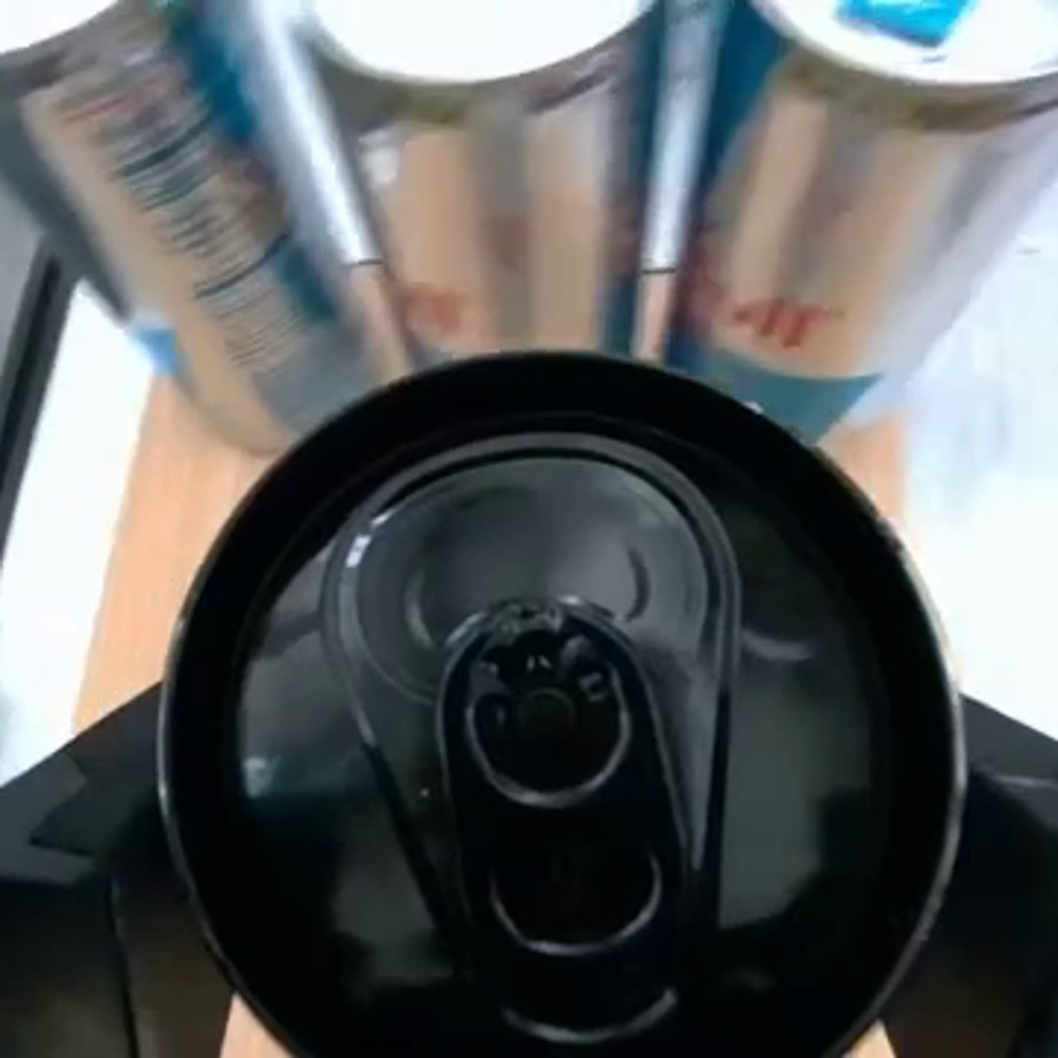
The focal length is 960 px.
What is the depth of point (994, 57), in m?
0.104
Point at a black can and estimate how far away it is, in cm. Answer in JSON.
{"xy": [559, 739], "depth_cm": 7.0}
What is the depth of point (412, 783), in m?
0.072
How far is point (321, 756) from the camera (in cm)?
7.6
